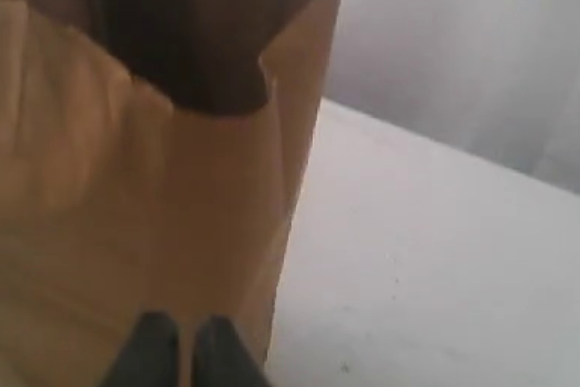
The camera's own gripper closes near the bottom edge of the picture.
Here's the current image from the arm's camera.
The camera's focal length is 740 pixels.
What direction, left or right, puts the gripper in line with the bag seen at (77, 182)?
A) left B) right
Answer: A)
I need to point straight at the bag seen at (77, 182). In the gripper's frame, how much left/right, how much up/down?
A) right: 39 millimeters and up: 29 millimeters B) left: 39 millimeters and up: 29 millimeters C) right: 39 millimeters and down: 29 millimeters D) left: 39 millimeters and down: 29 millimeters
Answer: D)
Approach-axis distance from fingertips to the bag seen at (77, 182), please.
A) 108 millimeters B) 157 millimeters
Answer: B)
